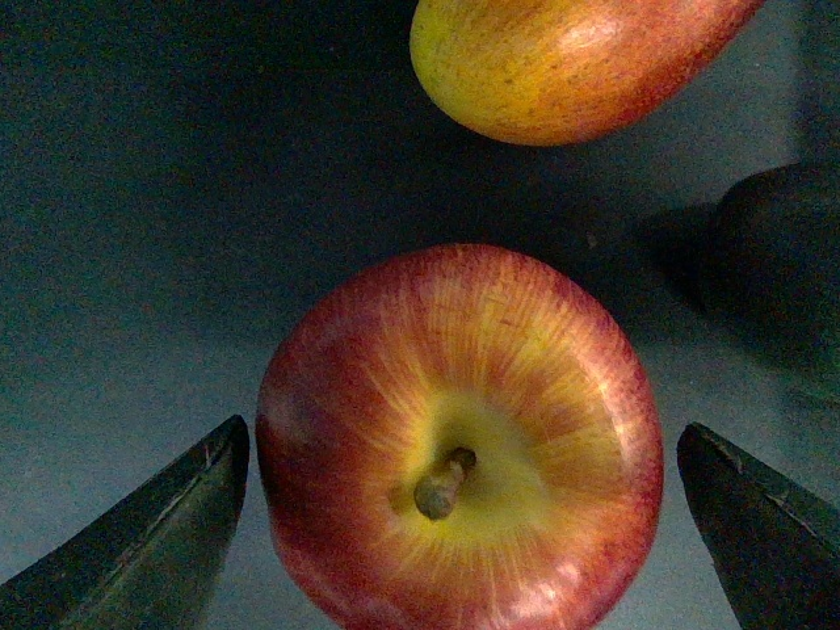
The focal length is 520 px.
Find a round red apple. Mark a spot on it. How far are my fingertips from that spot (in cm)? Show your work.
Where the fingertips would meet: pixel (461, 438), depth ≈ 10.0 cm
Round red apple: pixel (458, 395), depth ≈ 8.2 cm
Ahead = object depth - fingertip depth = 8.2 - 10.0 = -1.8 cm
Right of the fingertips ≈ -0.2 cm
Down from the fingertips ≈ -1.1 cm
Total distance = √(ahead² + right² + down²) = √((-1.8)² + (-0.2)² + (-1.1)²) = 2.1 cm
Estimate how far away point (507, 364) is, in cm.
8.0
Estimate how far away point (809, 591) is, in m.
0.071
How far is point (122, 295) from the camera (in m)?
0.149
